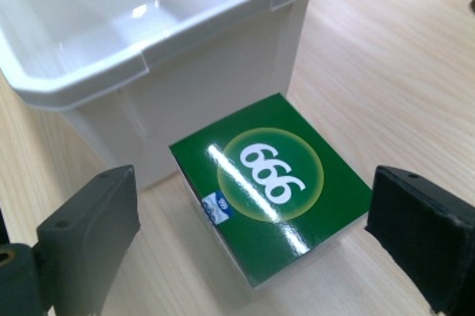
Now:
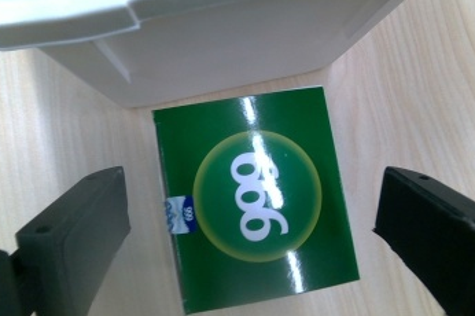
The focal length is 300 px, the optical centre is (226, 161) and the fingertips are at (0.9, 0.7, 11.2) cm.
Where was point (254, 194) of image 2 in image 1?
[266, 171]
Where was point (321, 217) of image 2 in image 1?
[326, 169]
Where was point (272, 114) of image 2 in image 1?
[256, 117]
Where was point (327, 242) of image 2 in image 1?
[340, 185]
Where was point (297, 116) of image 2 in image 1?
[273, 113]
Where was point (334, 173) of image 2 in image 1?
[320, 140]
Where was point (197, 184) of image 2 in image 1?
[220, 180]
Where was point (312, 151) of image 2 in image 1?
[297, 131]
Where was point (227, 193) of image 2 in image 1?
[245, 177]
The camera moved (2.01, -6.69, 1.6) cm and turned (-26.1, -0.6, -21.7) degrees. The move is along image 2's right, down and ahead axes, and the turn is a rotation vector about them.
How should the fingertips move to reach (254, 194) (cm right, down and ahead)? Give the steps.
Same point in image 1: (266, 171)
Lens distortion: small
Corrected for the turn = (266, 171) rotated by (26.1, 0.6, 21.7) degrees = (293, 47)
Shift in y = 47 - 194 = -147 px
Pixels from centre = 47 - 161 = -114 px
Depth = (focal length * move down - pixels from centre * move ahead) / shift = (300 * (-6.69) - (-114) * 1.6) / (-147) = (-2007 - (-182.4)) / (-147) = -1824.6 / (-147) = 12.4 cm
Right of the camera = (x - centre x) * depth / focal length = (254 - 226) * 12.4 / 300 = 1.2 cm
Down from the camera = (y - centre y) * depth / focal length = (194 - 161) * 12.4 / 300 = 1.4 cm
From the fingertips = (right, down, depth) - fingertips = (1.2, 1.4, 12.4) - (0.9, 0.7, 11.2) = (0.3, 0.7, 1.2) cm
Between the fingers? maybe
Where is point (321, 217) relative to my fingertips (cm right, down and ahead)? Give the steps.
Same point in image 1: (326, 169)
Lens distortion: small
Corrected for the turn = (326, 169) rotated by (26.1, 0.6, 21.7) degrees = (352, 69)
Shift in y = 69 - 217 = -148 px
Pixels from centre = 69 - 161 = -92 px
Depth = (focal length * move down - pixels from centre * move ahead) / shift = (300 * (-6.69) - (-92) * 1.6) / (-148) = (-2007 - (-147.2)) / (-148) = -1859.8 / (-148) = 12.6 cm
Right of the camera = (x - centre x) * depth / focal length = (321 - 226) * 12.6 / 300 = 4.0 cm
Down from the camera = (y - centre y) * depth / focal length = (217 - 161) * 12.6 / 300 = 2.4 cm
From the fingertips = (right, down, depth) - fingertips = (4.0, 2.4, 12.6) - (0.9, 0.7, 11.2) = (3.1, 1.7, 1.4) cm
Between the fingers? no
